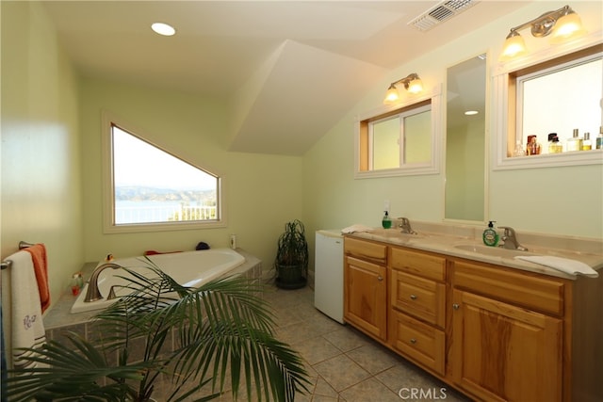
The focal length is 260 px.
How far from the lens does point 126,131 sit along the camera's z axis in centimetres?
298

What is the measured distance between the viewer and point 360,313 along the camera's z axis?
7.36 ft

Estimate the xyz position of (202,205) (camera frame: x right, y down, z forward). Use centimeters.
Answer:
(-131, 6, 346)

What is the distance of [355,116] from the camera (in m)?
2.97

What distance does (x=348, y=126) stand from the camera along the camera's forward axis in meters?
3.09

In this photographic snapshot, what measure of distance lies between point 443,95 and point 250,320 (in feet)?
7.24

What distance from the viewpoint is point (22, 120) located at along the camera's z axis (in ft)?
4.36

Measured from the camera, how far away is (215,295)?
101 cm

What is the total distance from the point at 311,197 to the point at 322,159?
0.59 metres

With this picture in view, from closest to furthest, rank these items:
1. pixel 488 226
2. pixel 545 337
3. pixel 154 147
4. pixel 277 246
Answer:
pixel 545 337, pixel 488 226, pixel 154 147, pixel 277 246

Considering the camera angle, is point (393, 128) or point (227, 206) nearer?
point (393, 128)

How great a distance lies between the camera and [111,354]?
5.25 feet

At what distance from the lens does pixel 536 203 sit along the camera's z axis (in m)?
1.66

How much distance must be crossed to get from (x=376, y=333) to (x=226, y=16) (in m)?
2.57

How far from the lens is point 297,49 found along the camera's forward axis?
223 cm

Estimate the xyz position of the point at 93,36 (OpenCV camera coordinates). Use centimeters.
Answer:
(-159, -126, 201)

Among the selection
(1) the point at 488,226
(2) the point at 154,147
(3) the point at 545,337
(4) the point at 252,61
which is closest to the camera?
(3) the point at 545,337

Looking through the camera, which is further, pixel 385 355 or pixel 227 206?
pixel 227 206

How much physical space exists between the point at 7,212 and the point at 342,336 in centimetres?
231

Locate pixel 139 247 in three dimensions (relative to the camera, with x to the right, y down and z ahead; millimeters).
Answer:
(-1850, 529, 3014)

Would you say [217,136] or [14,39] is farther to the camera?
[217,136]

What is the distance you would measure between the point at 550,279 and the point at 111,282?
3233 mm

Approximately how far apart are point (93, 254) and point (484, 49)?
4017 mm
